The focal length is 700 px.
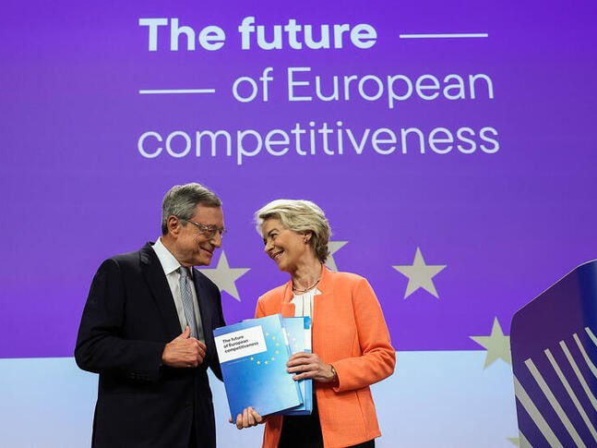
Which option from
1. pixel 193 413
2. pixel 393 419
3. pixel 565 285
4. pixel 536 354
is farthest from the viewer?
pixel 393 419

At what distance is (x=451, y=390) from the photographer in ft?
10.0

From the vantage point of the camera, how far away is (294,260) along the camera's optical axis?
232 cm

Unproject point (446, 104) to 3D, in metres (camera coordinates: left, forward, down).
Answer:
(-0.73, 3.47, -0.59)

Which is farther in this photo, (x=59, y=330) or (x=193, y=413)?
(x=59, y=330)

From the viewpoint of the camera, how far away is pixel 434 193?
10.9 feet

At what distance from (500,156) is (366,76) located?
0.77 metres

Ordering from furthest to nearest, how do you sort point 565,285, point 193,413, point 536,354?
point 193,413 > point 536,354 > point 565,285

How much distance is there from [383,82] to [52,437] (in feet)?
7.35

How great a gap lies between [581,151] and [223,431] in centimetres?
216

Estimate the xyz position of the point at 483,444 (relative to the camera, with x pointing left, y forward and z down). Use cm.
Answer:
(-80, 301, 95)

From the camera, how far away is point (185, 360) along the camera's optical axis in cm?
209

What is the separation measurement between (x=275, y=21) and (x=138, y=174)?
1.06 m

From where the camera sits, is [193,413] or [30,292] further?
[30,292]

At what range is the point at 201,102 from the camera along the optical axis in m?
3.42

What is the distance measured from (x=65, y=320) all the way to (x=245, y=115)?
1.26 meters

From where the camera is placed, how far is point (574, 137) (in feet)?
11.4

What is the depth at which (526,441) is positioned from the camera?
1971 mm

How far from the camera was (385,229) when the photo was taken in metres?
3.25

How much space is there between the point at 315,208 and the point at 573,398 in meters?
1.11

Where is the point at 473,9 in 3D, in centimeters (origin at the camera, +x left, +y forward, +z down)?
(-91, 364, -111)

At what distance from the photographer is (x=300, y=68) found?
11.5ft
